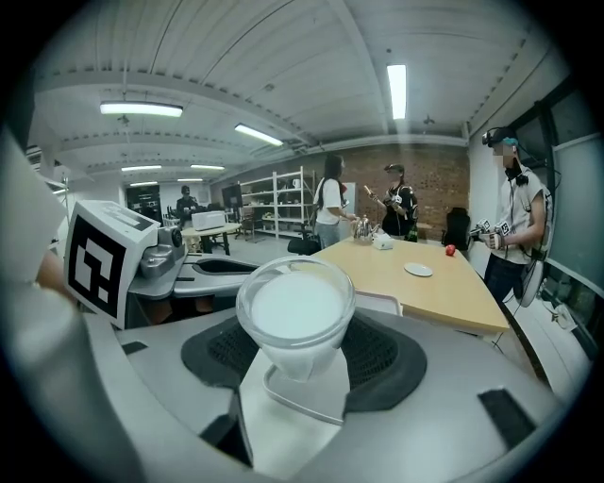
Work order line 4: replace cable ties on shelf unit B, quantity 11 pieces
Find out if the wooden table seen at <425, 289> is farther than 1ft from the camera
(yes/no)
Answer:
Yes.
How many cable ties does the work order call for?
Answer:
11 pieces
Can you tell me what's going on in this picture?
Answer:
A fisheye view from a gripper shows a clear glass container with something white in it up close, with several people, some wearing headgear, around tables in a workshop-like room with a brick wall.
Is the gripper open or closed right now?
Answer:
Open, around the glass container
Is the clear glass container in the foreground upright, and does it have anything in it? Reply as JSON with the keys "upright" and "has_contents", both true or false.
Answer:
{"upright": true, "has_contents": true}
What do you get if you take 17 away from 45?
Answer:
Taking 17 away from 45 leaves 28.
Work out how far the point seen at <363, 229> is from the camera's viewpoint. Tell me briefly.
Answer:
Estimated at 3.6ft.
